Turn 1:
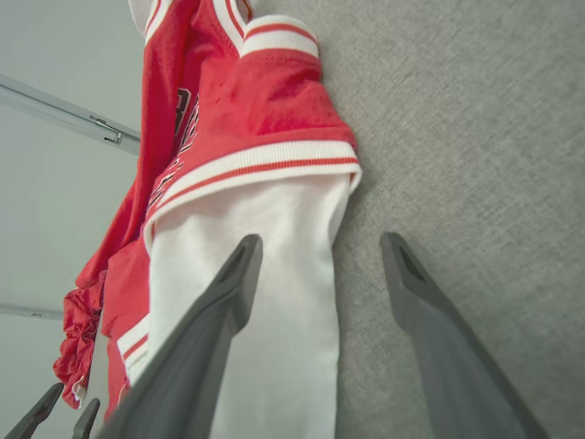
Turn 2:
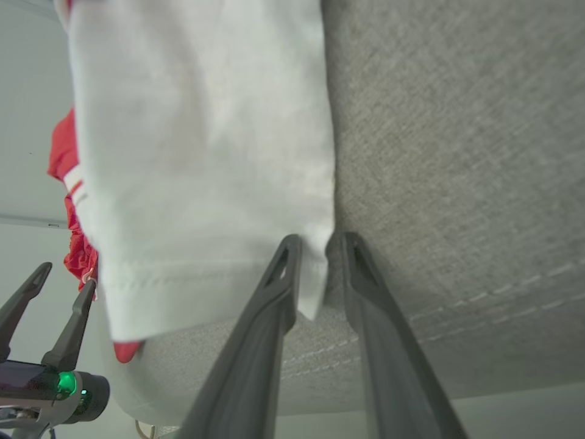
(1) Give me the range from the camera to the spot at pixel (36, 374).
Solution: approx. 24.9 cm
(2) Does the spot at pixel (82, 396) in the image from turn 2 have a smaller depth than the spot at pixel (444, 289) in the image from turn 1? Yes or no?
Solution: no
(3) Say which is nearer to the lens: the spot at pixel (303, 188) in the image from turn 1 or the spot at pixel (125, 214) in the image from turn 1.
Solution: the spot at pixel (303, 188) in the image from turn 1
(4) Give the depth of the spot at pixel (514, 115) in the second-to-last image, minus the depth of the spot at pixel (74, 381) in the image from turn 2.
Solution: -19.4 cm
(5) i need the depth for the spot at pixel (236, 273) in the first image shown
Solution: approx. 8.4 cm
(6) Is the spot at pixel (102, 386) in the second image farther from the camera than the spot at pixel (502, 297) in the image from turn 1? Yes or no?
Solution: yes
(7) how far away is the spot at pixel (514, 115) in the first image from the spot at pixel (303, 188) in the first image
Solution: approx. 7.0 cm
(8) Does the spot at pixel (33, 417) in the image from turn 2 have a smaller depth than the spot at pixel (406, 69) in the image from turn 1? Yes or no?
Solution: no
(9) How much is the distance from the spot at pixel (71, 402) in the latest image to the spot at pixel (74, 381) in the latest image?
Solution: approx. 1.7 cm
